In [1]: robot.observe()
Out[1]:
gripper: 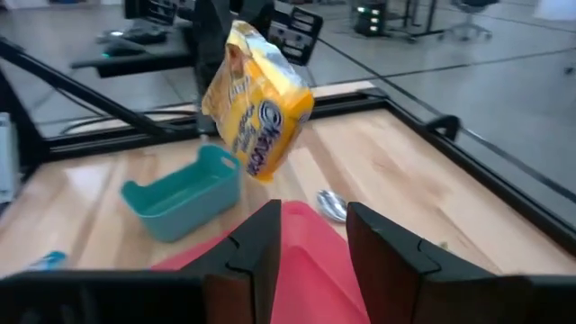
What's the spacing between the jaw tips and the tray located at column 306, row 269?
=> about 261 mm
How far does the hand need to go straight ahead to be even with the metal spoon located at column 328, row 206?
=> about 262 mm
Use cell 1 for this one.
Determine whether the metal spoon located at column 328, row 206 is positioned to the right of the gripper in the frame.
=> yes
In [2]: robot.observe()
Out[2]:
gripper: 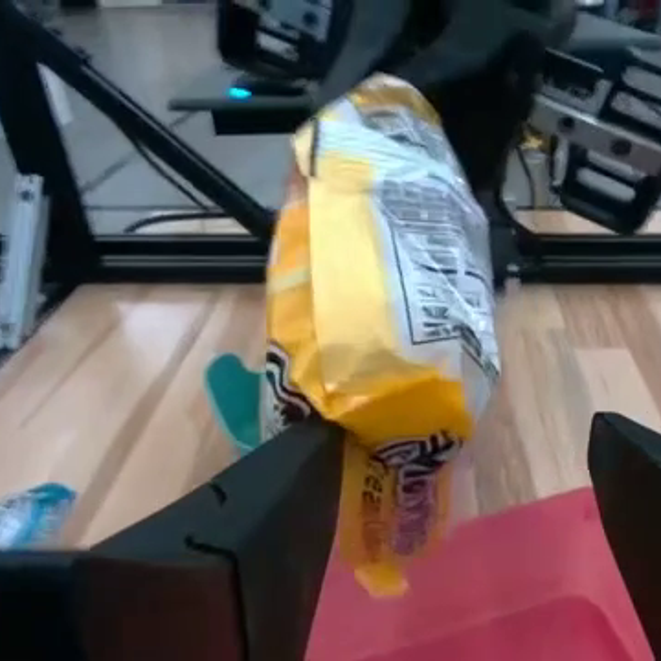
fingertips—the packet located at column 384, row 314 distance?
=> about 28 mm
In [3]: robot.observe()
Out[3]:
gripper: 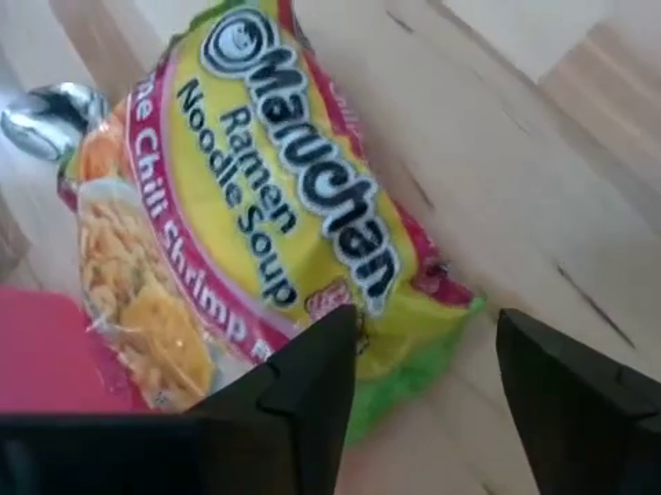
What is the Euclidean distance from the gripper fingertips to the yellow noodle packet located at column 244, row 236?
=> about 54 mm
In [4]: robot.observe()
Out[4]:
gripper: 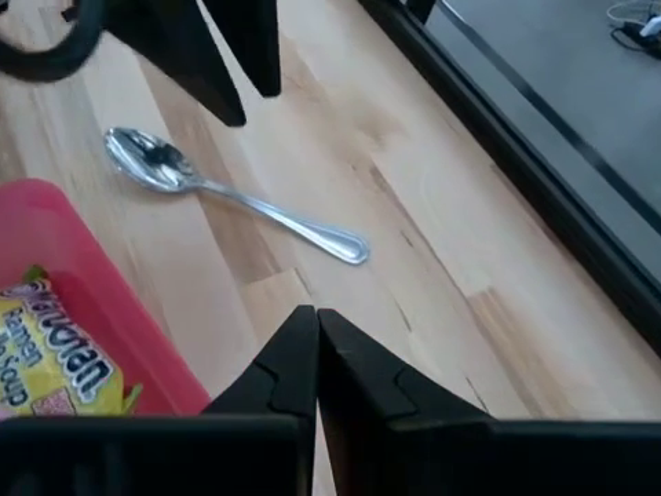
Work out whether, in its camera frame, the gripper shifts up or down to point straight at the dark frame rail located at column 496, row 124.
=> up
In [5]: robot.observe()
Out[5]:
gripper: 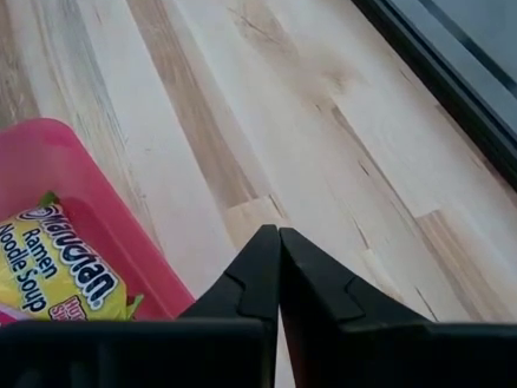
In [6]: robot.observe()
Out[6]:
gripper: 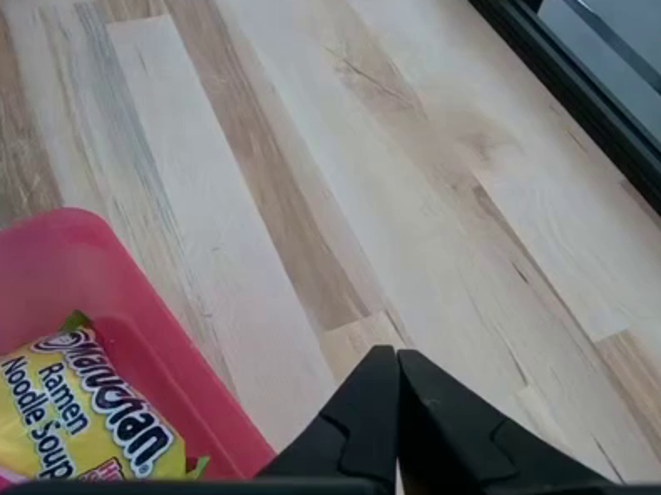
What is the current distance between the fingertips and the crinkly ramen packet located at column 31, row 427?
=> about 132 mm
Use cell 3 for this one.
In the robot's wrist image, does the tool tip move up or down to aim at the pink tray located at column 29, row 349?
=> down
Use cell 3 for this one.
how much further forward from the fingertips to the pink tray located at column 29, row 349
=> about 55 mm
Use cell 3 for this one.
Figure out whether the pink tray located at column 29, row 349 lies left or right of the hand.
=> left
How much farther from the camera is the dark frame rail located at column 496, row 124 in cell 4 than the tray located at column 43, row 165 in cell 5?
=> 118 mm
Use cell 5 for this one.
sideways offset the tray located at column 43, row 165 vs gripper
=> 129 mm left
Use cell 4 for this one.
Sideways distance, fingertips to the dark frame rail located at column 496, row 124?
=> 159 mm right
